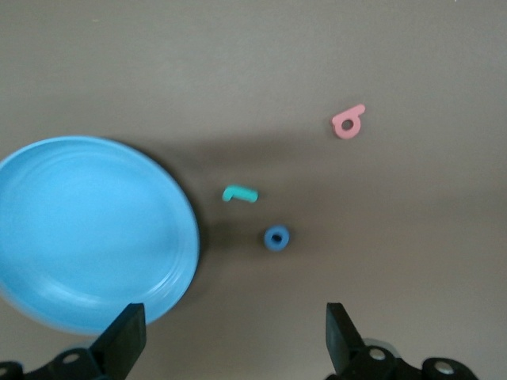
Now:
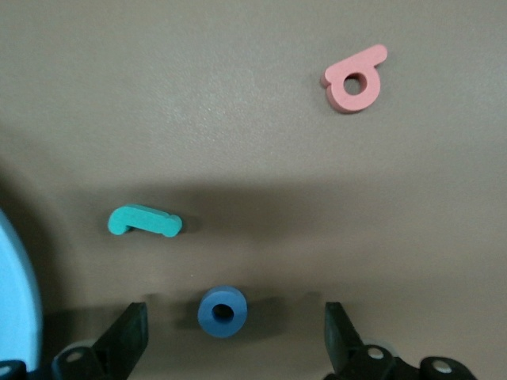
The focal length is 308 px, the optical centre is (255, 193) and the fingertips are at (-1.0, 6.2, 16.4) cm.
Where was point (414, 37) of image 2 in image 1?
[380, 98]
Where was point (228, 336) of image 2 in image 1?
[278, 251]
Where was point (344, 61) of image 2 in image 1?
[342, 113]
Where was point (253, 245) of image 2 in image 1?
[293, 205]
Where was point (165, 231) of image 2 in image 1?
[250, 199]
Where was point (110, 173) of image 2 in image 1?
[223, 170]
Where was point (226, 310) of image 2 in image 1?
[278, 237]
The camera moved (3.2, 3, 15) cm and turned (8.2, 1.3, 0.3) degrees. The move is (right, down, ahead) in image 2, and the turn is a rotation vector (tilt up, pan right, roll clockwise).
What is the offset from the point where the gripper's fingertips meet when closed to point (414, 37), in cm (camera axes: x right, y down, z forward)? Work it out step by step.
Match in image 1: (380, 98)
Lens distortion: small
With the camera's turn undone = (380, 98) rotated by (-8.2, -1.3, -0.3) degrees = (368, 145)
Disparity in y = 145 - 37 = 108 px
Pixels from centre = 145 - 193 = -48 px
Depth = (focal length * move down - pixels from centre * move ahead) / disparity = (308 * 3 - (-48) * 15) / 108 = (924 - (-720)) / 108 = 1644 / 108 = 15.2 cm
Right of the camera = (x - centre x) * depth / focal length = (414 - 255) * 15.2 / 308 = 7.8 cm
Down from the camera = (y - centre y) * depth / focal length = (37 - 193) * 15.2 / 308 = -7.7 cm
Offset = (right, down, depth) - fingertips = (7.8, -7.7, 15.2) - (-1.0, 6.2, 16.4) = (8.8, -13.9, -1.2) cm
Would closing now pinch that exact spot? no
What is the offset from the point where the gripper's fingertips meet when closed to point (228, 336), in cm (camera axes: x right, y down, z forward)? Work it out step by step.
Match in image 1: (278, 251)
Lens distortion: small
With the camera's turn undone = (278, 251) rotated by (-8.2, -1.3, -0.3) degrees = (272, 298)
Disparity in x = 272 - 228 = 44 px
Pixels from centre = 272 - 255 = 17 px
Depth = (focal length * move right - pixels from centre * move ahead) / disparity = (308 * 3.2 - 17 * 15) / 44 = (985.6 - 255) / 44 = 730.6 / 44 = 16.6 cm
Right of the camera = (x - centre x) * depth / focal length = (228 - 255) * 16.6 / 308 = -1.5 cm
Down from the camera = (y - centre y) * depth / focal length = (336 - 193) * 16.6 / 308 = 7.7 cm
Offset = (right, down, depth) - fingertips = (-1.5, 7.7, 16.6) - (-1.0, 6.2, 16.4) = (-0.5, 1.5, 0.2) cm
Would closing now pinch that exact spot? maybe
